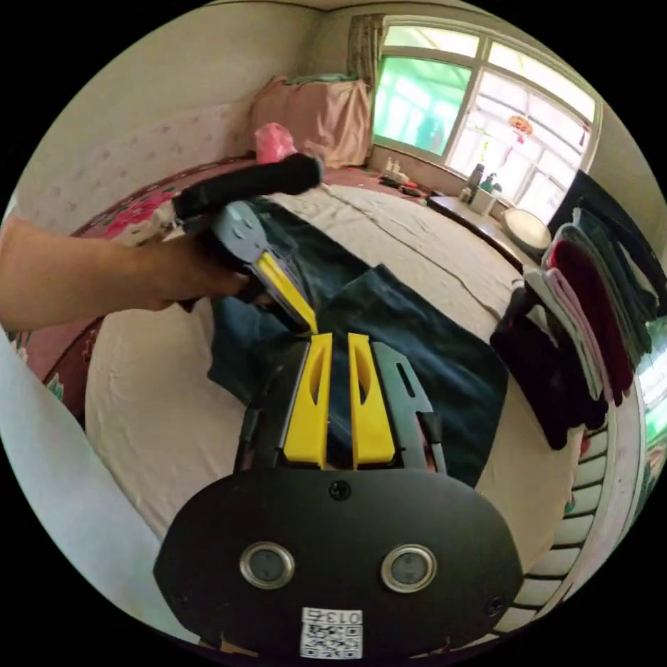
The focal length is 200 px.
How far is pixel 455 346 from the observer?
0.305 metres

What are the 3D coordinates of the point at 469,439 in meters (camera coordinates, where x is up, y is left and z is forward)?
(-0.147, -0.192, 0.218)

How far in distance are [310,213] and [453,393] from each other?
58.2 centimetres

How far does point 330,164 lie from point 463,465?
1939 mm

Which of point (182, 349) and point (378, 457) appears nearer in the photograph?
point (378, 457)

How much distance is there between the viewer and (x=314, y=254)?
15.71 inches

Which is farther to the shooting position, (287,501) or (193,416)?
(193,416)

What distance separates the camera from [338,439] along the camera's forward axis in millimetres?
209

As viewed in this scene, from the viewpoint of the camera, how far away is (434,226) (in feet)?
2.175

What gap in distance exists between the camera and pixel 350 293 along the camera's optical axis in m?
0.336

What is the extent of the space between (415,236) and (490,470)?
63.7 centimetres

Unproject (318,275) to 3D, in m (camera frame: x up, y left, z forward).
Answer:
(0.109, 0.029, 0.366)

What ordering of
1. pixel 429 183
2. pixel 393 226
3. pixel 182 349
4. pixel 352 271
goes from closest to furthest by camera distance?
pixel 182 349
pixel 352 271
pixel 393 226
pixel 429 183

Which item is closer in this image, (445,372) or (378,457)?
(378,457)

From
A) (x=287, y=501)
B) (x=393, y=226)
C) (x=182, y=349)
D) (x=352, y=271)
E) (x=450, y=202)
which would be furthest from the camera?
(x=450, y=202)

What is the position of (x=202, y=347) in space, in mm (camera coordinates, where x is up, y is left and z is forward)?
(-20, 201, 266)

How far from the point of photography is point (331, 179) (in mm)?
1073

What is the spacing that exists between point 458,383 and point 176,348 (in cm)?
44.2

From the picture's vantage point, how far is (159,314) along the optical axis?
0.929 ft

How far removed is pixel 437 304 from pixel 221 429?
0.451 metres

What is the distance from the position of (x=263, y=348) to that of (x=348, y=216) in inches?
19.93

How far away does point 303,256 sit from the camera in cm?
39.1

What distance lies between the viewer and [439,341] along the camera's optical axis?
312 millimetres
